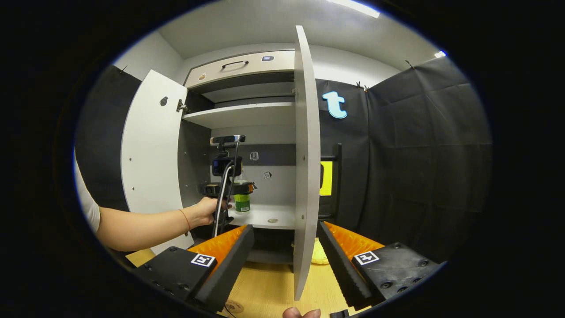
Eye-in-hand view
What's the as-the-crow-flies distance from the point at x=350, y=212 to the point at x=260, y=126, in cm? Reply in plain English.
Close to 103.8cm.
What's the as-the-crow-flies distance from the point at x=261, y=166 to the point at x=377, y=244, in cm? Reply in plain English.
Close to 67.8cm.
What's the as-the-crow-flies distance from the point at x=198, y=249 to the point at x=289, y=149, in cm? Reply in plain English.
Close to 66.2cm.
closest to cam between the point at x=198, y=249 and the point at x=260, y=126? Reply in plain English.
That would be the point at x=198, y=249.
